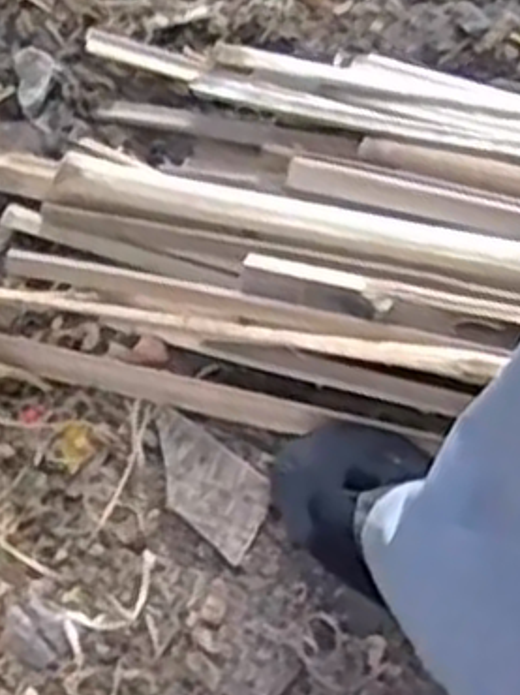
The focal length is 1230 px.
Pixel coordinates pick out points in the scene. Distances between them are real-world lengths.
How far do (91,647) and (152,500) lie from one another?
0.102 metres

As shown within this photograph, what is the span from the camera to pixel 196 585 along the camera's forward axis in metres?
0.851

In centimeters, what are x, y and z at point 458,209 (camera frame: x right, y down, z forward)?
(14.8, -10.2, 90.7)

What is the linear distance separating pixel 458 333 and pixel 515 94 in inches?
8.92

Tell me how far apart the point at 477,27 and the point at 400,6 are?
3.06 inches

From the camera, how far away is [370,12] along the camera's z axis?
1062mm

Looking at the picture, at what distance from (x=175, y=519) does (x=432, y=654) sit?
199 mm

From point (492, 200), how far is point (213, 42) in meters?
0.288

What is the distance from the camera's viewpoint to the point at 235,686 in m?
0.831

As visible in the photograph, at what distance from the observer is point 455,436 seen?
2.484 feet

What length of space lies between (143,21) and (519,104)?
33.0 cm

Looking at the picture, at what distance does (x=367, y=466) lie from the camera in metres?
0.846

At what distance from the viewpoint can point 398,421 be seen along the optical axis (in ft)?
2.962

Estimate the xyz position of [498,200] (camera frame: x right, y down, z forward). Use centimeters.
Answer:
(17.8, -10.9, 91.0)

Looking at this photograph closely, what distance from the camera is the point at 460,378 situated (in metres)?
0.859

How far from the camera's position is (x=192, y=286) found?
92.6 cm

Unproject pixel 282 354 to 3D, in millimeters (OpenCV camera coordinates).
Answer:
(16, 4, 901)

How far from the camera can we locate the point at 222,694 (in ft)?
2.721
